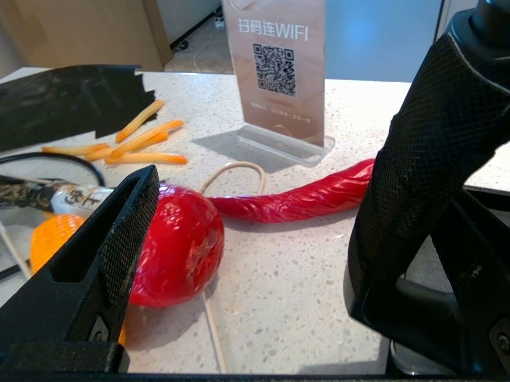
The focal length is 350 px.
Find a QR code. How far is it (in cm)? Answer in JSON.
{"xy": [275, 68], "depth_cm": 31.1}
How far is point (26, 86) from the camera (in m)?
0.556
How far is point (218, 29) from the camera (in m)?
3.199
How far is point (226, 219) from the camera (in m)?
0.291
